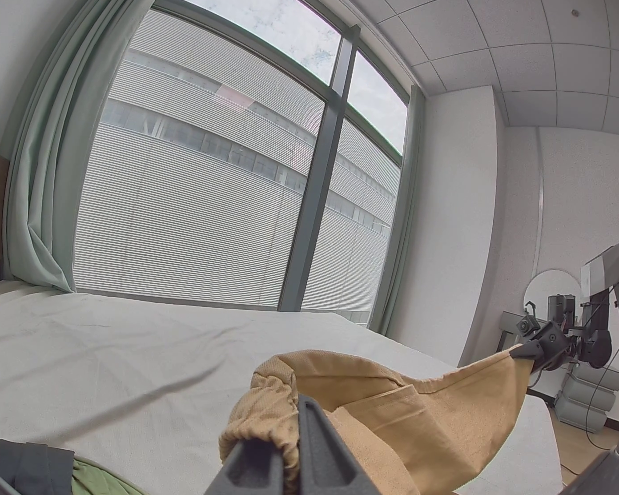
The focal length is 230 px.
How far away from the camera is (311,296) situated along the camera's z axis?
5.376 feet

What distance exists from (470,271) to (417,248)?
1.770 ft

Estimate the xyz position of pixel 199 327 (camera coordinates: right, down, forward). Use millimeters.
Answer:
(-409, 294, 763)

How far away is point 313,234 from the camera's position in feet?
5.077

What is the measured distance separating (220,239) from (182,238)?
0.701ft

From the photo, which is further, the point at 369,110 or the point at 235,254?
the point at 369,110

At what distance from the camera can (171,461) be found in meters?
0.211

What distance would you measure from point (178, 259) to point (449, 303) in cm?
208.8

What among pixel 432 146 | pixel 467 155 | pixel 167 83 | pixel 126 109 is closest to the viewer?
pixel 126 109

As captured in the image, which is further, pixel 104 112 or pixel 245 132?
pixel 245 132

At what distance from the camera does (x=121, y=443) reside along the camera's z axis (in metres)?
0.197

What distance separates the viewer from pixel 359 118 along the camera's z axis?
75.17 inches

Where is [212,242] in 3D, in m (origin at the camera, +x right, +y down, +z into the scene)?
(-0.527, -0.037, 1.195)

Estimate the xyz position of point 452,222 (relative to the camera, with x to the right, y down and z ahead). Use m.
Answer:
(1.322, -0.260, 1.977)

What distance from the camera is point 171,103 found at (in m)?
0.969

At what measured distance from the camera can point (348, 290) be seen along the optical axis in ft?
6.260

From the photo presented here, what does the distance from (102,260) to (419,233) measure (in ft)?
7.992

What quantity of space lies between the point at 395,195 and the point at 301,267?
1354 millimetres

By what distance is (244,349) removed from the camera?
2.295 feet

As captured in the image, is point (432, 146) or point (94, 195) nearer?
point (94, 195)

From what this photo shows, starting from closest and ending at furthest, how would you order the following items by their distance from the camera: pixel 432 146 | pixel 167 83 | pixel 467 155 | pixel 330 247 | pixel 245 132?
pixel 167 83
pixel 245 132
pixel 330 247
pixel 467 155
pixel 432 146

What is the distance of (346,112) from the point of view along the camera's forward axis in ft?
5.909

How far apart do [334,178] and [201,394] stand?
161.7 cm
